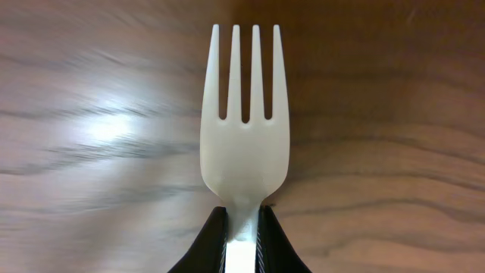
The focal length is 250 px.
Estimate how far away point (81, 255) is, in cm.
11.6
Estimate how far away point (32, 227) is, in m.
0.106
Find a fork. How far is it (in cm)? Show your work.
Position in the image: (245, 148)
Edge pixels: (200, 149), (289, 149)
Apparent size = 289 - 200 = 89 px
True size: about 3.0 cm
Distance = focal length * true size / apparent size = 250 * 3.0 / 89 = 8.4 cm
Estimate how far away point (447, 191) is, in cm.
10.3
